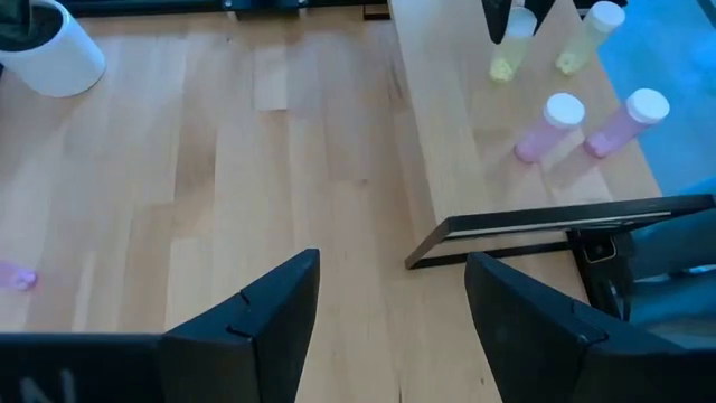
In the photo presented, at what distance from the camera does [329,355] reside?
379mm

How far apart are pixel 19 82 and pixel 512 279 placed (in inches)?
26.52

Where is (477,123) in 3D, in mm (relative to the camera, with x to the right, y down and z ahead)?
(103, -72, 321)

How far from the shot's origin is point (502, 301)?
0.269 ft

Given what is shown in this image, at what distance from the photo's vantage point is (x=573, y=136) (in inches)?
12.65

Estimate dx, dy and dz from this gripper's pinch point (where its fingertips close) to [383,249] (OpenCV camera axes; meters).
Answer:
(0.015, 0.033, 0.316)

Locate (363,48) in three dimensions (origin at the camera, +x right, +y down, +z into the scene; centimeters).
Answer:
(0.2, -23.4, 54.1)

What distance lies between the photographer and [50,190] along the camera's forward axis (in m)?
0.434

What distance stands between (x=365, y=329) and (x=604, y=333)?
35.1 centimetres

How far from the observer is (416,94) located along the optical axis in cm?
32.9

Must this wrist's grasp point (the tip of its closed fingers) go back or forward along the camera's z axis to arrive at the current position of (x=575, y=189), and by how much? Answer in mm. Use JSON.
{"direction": "forward", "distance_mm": 192}

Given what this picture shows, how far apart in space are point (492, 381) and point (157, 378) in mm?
412

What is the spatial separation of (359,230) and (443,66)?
0.660 feet

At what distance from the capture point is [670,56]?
5.659ft

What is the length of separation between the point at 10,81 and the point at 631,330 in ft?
2.316

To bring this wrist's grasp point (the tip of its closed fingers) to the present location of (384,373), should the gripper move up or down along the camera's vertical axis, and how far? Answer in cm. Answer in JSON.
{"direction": "down", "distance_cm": 15.6}

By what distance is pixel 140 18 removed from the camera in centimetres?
54.6

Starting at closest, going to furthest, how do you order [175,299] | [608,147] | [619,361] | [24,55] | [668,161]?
1. [619,361]
2. [608,147]
3. [175,299]
4. [24,55]
5. [668,161]

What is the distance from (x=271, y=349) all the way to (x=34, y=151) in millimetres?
563

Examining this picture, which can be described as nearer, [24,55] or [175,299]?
[175,299]

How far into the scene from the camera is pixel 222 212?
434 millimetres

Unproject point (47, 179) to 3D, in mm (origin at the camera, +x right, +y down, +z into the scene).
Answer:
(-385, -31, 439)

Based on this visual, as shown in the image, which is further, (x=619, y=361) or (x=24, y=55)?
(x=24, y=55)

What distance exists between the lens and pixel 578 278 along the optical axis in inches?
16.69

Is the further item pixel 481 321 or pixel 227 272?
pixel 227 272

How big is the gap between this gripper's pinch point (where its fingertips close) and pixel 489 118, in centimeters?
25.7

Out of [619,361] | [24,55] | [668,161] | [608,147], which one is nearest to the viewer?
[619,361]
